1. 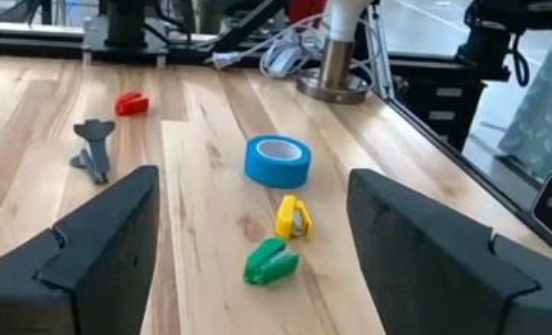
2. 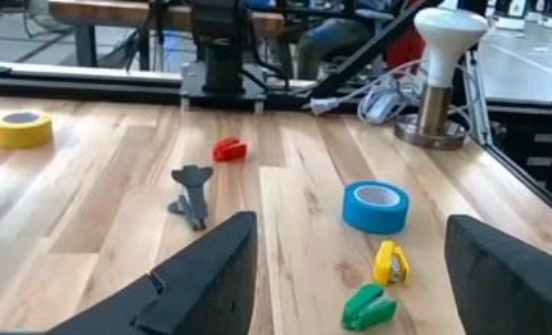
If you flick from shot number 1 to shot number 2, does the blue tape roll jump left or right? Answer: right
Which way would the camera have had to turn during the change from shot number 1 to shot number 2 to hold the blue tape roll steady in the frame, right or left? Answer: right
